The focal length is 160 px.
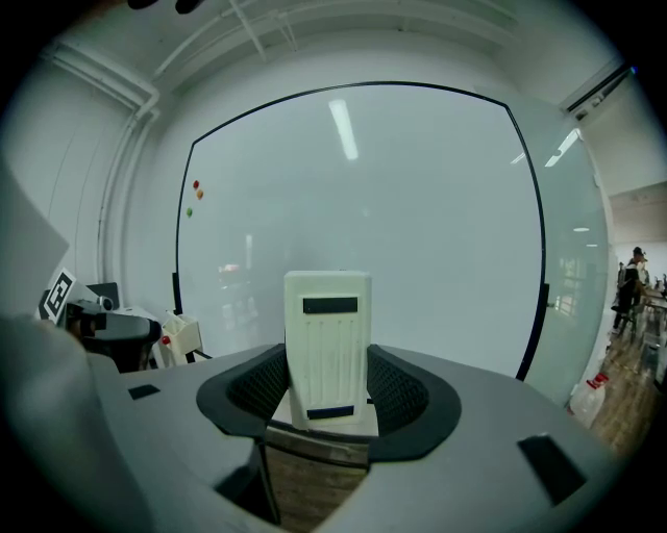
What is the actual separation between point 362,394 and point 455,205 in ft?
1.226

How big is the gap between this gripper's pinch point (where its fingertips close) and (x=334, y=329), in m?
0.023

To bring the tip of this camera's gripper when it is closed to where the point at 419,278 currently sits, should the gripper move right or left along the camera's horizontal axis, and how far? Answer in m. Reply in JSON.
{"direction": "right", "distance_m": 0.185}

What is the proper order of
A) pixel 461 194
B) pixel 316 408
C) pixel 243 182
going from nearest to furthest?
pixel 316 408, pixel 461 194, pixel 243 182

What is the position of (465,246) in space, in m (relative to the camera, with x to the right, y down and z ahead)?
(0.280, -0.042, 0.273)

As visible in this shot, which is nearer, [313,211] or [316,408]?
[316,408]

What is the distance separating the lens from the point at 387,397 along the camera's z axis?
0.227ft

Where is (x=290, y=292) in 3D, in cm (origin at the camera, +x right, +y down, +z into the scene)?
(-2.6, 1.6, 9.1)

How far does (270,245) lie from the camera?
1.203ft

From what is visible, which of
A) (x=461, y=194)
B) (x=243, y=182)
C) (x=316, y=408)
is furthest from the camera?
(x=243, y=182)

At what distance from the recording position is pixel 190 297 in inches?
18.02

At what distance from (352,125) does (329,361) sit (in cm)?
46.3

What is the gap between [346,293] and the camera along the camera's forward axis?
96 mm

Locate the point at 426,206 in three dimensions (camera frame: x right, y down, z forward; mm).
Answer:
(195, -124, 287)

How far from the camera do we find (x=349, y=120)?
307 mm

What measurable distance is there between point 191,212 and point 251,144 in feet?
1.072

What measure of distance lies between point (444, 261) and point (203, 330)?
0.760m

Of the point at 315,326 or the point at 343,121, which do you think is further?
the point at 343,121

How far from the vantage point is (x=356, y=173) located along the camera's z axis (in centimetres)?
31.4

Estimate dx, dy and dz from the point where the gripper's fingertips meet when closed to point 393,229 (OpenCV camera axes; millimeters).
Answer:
(131, -127, 199)

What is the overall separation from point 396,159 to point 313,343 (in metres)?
0.379

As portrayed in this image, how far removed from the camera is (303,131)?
33.4cm

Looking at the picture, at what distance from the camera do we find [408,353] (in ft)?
0.278

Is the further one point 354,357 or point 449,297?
point 449,297

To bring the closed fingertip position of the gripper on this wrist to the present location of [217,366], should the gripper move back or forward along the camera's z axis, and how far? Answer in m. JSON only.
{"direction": "back", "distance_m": 0.048}

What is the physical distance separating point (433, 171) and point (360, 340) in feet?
1.225

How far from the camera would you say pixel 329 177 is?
1.074 feet
